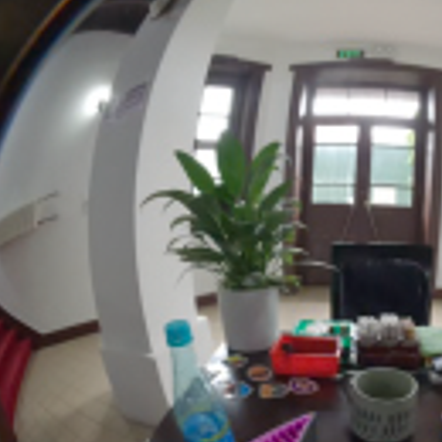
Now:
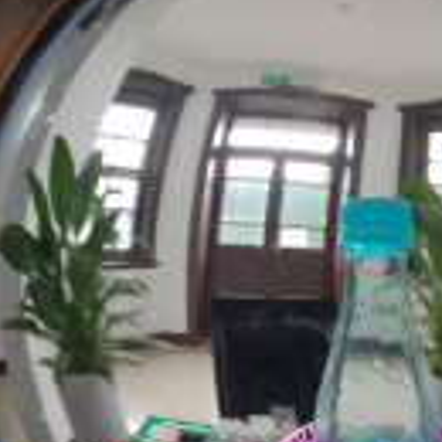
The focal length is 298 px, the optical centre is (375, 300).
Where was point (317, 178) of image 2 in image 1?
[403, 141]
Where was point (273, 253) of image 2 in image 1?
[365, 210]
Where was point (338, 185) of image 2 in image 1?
[423, 147]
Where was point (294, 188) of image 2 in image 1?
[381, 151]
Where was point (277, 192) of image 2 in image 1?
[365, 154]
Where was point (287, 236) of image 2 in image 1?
[377, 194]
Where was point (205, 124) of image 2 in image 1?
[288, 96]
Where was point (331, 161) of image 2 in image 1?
[414, 125]
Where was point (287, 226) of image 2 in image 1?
[377, 185]
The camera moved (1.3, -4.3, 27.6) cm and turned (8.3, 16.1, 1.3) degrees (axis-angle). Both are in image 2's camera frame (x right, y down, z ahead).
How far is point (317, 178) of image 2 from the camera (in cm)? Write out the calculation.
In image 1: (403, 141)
Lens distortion: too large to triangulate
Depth ≈ 328.6 cm
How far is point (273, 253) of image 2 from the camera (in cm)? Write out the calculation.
In image 1: (365, 210)
Lens distortion: too large to triangulate
Depth ≈ 328.7 cm
